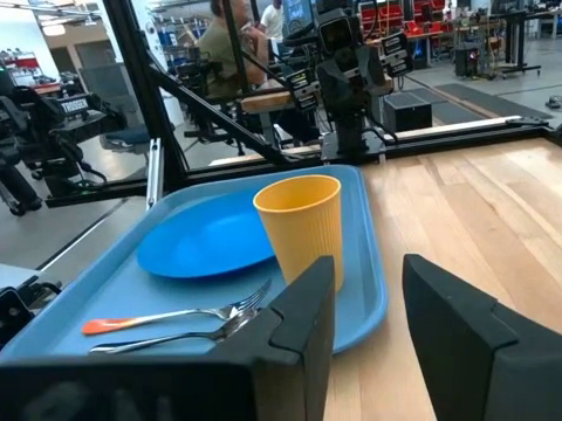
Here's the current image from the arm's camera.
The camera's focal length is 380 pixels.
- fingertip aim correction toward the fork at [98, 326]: left: 25 cm / down: 19 cm
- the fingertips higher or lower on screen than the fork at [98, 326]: higher
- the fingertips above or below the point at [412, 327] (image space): above
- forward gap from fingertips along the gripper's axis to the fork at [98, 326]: 22 cm
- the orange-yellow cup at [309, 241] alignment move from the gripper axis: left: 4 cm / down: 9 cm
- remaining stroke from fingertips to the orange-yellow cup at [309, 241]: 21 cm
